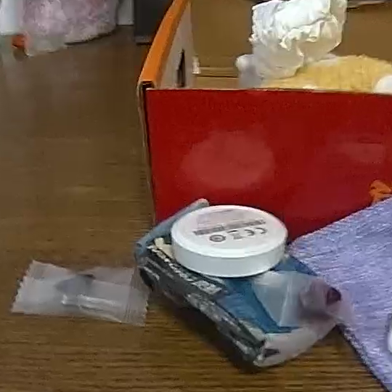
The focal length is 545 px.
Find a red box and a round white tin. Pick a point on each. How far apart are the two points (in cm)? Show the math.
Red box: at (318, 150), depth ≈ 20.1 cm
Round white tin: at (228, 239), depth ≈ 18.5 cm
Offset across the image ≈ 4.8 cm
Depth offset = 20.1 - 18.5 = 1.6 cm
Total distance = √(offset across the image² + depth offset²) = √(4.8² + 1.6²) = 5.1 cm
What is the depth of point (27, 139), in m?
0.321
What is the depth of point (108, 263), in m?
0.221
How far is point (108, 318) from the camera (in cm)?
19.4
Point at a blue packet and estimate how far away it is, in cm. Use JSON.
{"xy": [223, 295], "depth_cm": 17.3}
